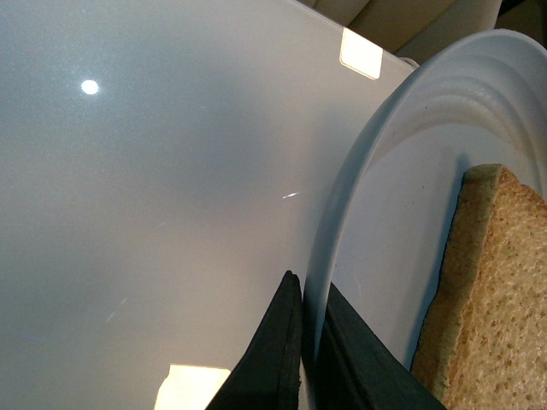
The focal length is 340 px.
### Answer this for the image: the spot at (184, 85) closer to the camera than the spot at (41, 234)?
nope

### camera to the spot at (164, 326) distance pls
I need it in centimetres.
38.7 cm

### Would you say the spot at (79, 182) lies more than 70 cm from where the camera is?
nope

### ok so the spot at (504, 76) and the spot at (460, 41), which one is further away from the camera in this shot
the spot at (504, 76)

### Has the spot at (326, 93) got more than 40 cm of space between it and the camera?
yep

